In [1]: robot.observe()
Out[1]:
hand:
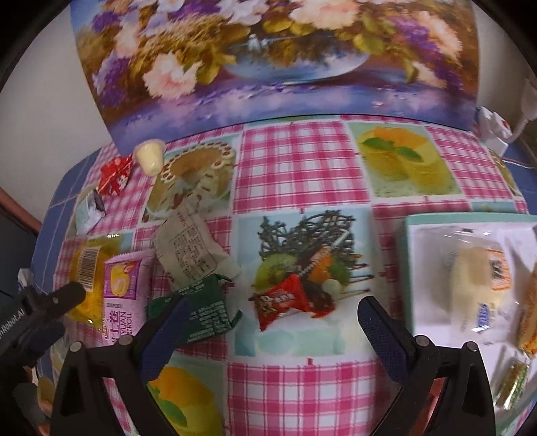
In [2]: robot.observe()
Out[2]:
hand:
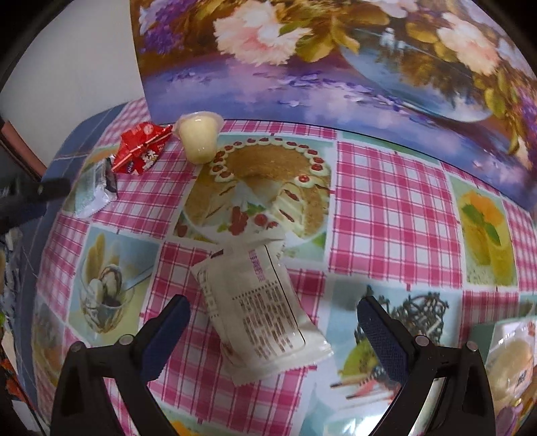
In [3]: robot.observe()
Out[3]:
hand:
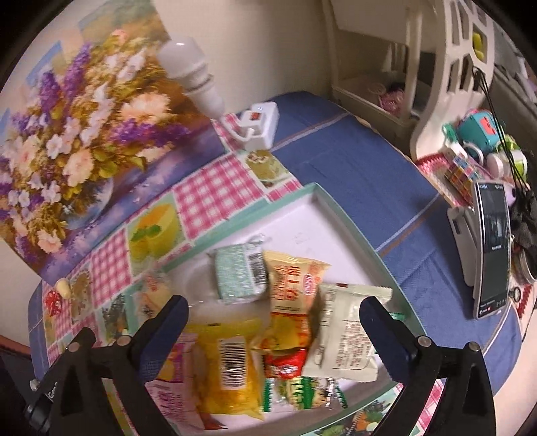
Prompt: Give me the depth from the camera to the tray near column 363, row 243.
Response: 19.6 centimetres

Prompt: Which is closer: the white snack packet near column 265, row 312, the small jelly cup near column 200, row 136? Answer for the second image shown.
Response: the white snack packet

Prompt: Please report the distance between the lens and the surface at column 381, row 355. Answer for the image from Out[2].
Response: 7.4 centimetres

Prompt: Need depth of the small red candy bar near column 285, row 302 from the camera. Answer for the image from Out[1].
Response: 13.0 centimetres

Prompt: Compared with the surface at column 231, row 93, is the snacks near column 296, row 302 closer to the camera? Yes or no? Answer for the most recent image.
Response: yes

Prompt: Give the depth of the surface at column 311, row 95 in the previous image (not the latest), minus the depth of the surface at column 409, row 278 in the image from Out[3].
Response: -3.6 centimetres

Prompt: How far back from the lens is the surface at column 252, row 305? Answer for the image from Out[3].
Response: 21.4 centimetres

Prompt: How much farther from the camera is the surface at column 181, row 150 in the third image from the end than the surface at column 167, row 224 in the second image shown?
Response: 9.3 centimetres

